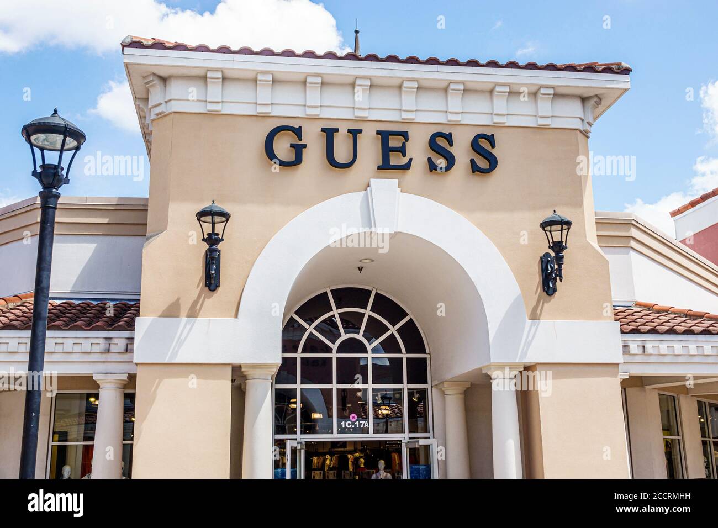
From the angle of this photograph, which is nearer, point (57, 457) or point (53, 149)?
point (53, 149)

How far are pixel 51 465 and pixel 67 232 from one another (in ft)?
13.7

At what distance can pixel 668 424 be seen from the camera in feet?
42.3

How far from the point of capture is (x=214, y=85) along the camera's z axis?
9.42m

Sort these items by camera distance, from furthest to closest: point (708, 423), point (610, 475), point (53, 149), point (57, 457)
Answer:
point (708, 423), point (57, 457), point (610, 475), point (53, 149)

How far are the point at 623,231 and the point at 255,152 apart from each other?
786 centimetres

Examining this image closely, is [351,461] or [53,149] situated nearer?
[53,149]

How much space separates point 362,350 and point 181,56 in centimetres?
589

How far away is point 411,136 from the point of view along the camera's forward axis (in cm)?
983

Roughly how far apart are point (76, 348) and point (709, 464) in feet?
41.3

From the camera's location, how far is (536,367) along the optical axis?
9.23 meters

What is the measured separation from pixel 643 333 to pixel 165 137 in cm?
771

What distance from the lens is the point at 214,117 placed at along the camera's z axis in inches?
372

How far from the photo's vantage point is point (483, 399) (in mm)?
11859

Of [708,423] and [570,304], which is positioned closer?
[570,304]

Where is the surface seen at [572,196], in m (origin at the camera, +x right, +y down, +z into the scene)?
(3.25, -1.03, 9.87)

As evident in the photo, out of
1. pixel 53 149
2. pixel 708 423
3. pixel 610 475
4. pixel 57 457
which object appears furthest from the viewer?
pixel 708 423

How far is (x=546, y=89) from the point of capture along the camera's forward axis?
9945 mm

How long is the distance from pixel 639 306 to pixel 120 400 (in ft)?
31.0

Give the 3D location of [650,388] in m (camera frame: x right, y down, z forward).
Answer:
(5.57, 2.38, 12.41)

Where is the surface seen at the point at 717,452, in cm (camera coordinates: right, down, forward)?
(774, 406, 1400)

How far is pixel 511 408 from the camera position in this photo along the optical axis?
9172mm

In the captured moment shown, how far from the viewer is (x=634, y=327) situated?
10000 mm
